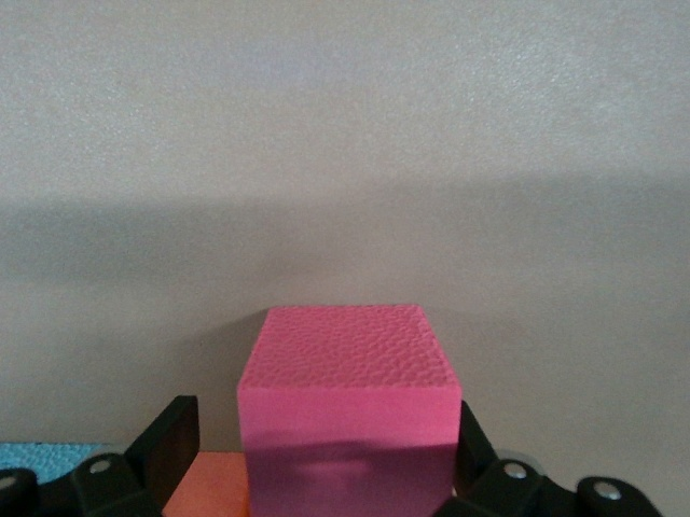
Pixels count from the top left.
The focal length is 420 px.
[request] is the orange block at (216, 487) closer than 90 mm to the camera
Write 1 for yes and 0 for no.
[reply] 0
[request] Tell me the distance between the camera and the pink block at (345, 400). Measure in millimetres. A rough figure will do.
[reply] 115
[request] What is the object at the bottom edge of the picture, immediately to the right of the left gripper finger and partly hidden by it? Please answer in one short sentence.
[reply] It is an orange block, only partly visible.
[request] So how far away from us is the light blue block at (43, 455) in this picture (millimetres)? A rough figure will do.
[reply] 169
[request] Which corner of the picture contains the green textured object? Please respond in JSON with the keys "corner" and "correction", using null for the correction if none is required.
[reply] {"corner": "bottom left", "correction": "The textured object in that corner is light blue, not green."}
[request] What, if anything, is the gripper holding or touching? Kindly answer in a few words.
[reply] A pink block.
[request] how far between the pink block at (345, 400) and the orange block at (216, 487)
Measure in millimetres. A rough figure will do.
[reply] 85
